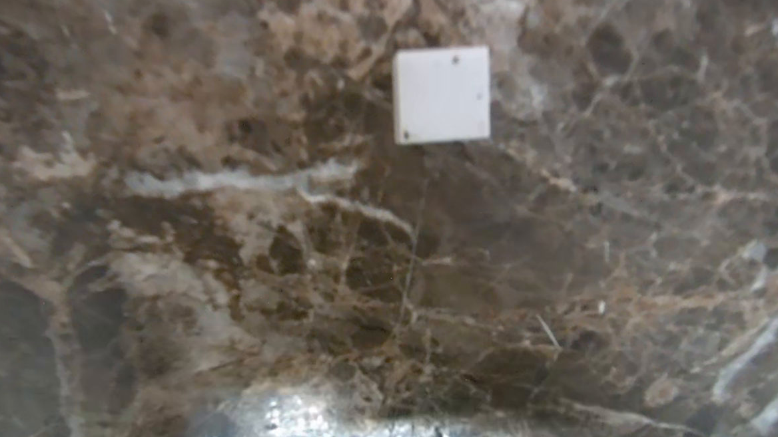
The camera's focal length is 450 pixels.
Tell me the width of the small white block seen at x=438, y=78 in the real world. Tell me briefly. Answer: Best guess: 18 millimetres.
For this image, determine the depth of the small white block seen at x=438, y=78. Tell me briefly. Answer: Estimated at 84 millimetres.
